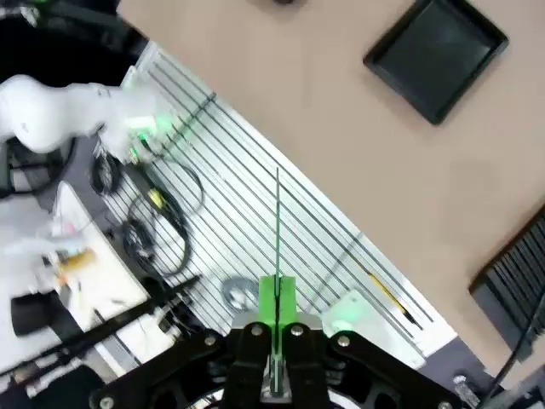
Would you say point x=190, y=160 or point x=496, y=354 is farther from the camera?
Point x=190, y=160 is the more distant one.
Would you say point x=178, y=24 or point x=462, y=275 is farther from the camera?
Point x=178, y=24 is the more distant one.
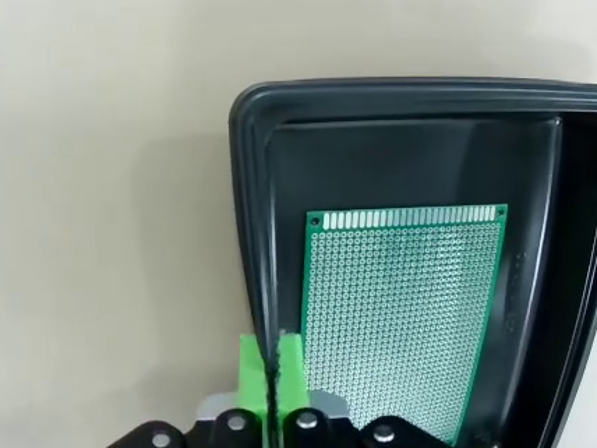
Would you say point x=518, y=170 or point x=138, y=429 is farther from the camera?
Point x=518, y=170 is the more distant one.
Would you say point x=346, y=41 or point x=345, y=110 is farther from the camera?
Point x=346, y=41 is the more distant one.
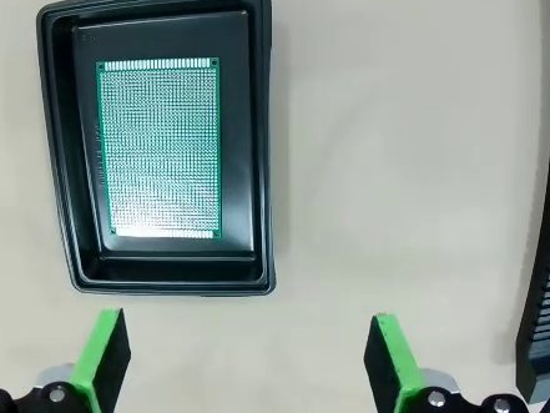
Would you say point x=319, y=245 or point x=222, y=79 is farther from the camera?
Point x=319, y=245 is the more distant one.
